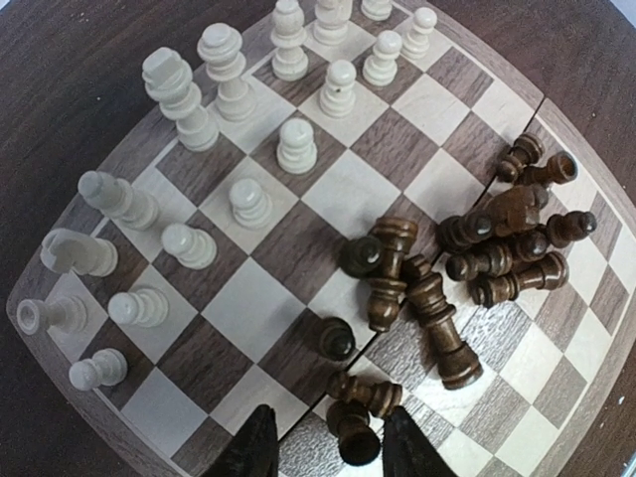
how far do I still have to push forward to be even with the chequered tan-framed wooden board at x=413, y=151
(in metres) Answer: 0.083
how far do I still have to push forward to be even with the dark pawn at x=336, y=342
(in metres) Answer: 0.017
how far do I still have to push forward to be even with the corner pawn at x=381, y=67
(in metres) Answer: 0.094
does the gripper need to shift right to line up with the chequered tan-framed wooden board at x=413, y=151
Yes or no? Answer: yes
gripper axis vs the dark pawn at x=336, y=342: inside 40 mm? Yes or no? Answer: yes
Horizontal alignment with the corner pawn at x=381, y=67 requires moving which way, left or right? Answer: right
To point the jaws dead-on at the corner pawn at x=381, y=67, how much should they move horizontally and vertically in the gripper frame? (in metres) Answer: right: 0.022 / up: 0.106
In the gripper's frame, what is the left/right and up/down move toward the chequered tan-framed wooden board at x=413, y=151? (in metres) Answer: right: 0.036 / up: 0.068
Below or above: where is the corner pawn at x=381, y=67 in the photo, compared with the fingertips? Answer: above
